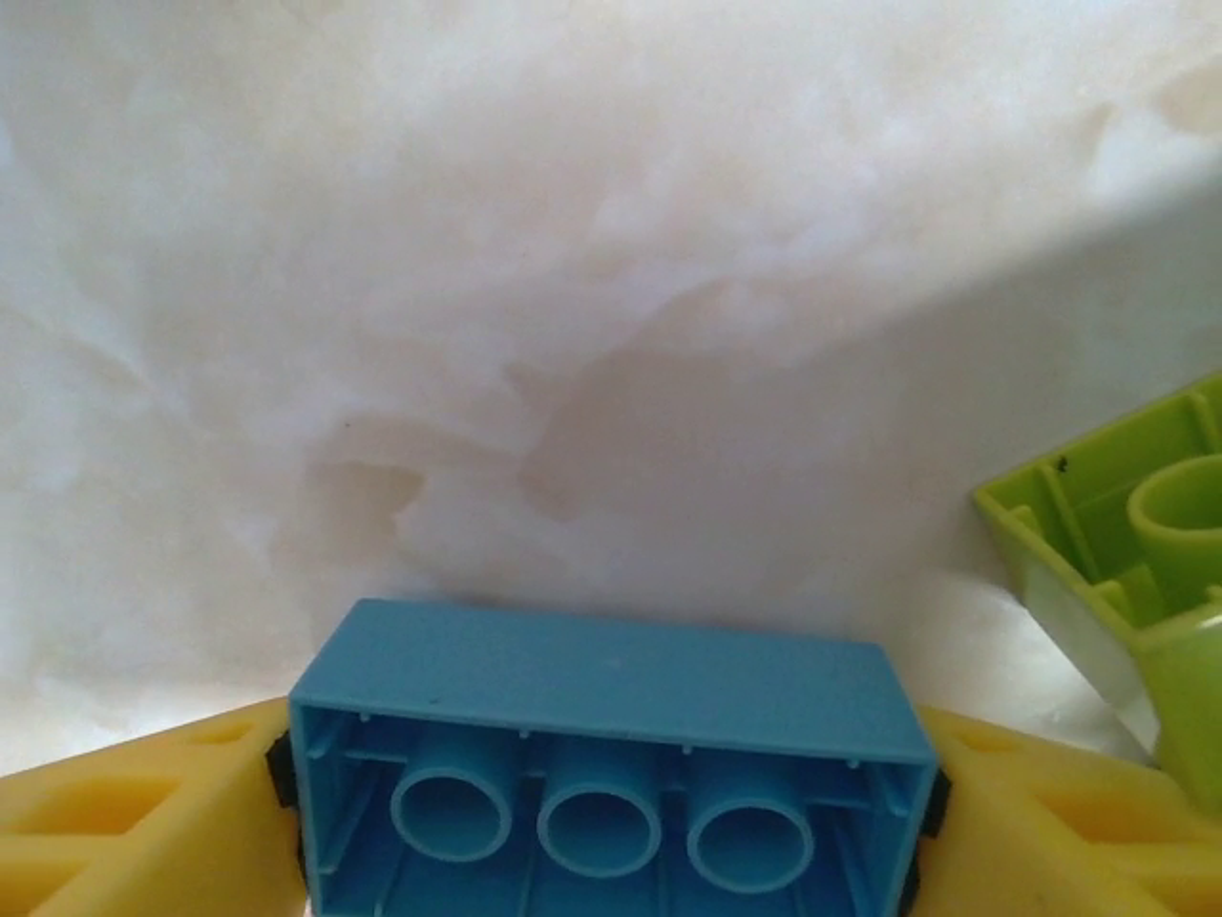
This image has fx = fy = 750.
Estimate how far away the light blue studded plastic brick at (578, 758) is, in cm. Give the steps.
True span ≈ 6.3 cm
Edge pixels: (294, 758), (934, 758)
Span in pixels = 934 - 294 = 640 px
Distance from the camera = focal length × true span / span in pixels = 750 × 6.3 / 640 = 7.4 cm
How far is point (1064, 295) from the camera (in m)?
0.078
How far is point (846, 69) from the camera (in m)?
0.072
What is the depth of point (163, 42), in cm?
7.6
